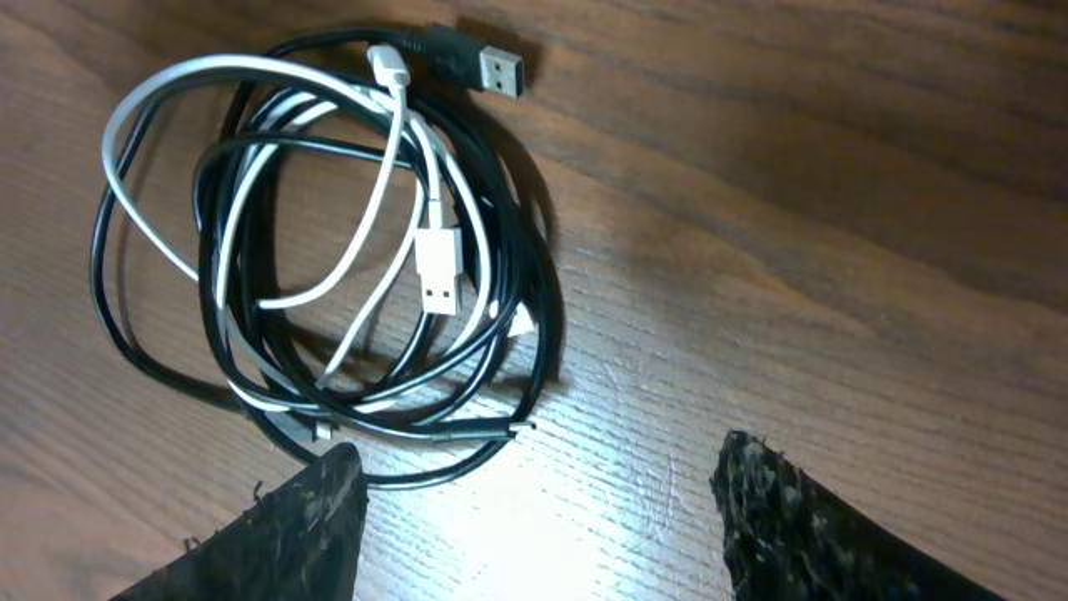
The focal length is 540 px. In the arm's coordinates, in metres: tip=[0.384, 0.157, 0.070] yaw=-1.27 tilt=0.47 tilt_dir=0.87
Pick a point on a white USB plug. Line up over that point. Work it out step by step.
White USB plug: at (439, 251)
Going straight down, the gripper lands at: (595, 399)
Gap right in the picture ≈ -0.045 m
Gap up in the picture ≈ 0.045 m
Picture right, in the arm's axes = (cos(yaw), sin(yaw)) = (cos(-1.27), sin(-1.27)) = (0.296, -0.955)
Picture up, in the arm's axes = (-sin(yaw), cos(yaw)) = (0.955, 0.296)
Move = gap right × picture right + gap up × picture up = -0.045 × (0.296, -0.955) + 0.045 × (0.955, 0.296) = (0.030, 0.056) m
Target = tip + move = (0.384, 0.157) + (0.030, 0.056) = (0.414, 0.213) m
Length of the move = √(0.030² + 0.056²) = 0.064 m
Lined up to begin with (within 0.02 m)? 0.064 ≥ 0.02, so no
